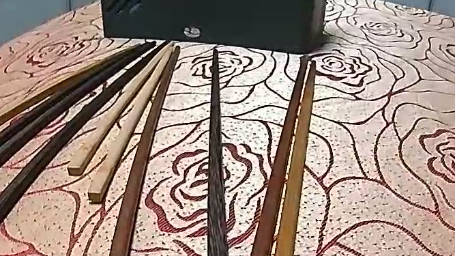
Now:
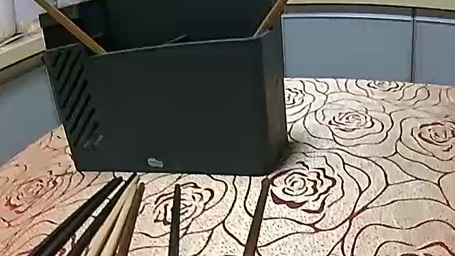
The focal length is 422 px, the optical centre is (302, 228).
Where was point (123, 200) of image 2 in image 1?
[158, 58]
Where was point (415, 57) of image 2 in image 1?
[434, 1]
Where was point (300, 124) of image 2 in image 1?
[333, 23]
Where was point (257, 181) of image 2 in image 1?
[295, 57]
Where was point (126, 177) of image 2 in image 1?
[160, 42]
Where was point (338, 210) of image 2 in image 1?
[376, 88]
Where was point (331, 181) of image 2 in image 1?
[367, 67]
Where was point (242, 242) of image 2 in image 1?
[285, 97]
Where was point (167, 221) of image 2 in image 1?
[206, 76]
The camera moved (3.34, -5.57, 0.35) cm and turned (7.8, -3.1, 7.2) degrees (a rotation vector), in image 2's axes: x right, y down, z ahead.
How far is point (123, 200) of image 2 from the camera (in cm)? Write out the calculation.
Same point in image 1: (158, 58)
Lens distortion: too large to triangulate
Depth by eye ≈ 31.5 cm
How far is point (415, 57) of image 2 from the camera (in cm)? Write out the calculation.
Same point in image 1: (434, 1)
Lens distortion: too large to triangulate
Depth by eye ≈ 103.1 cm
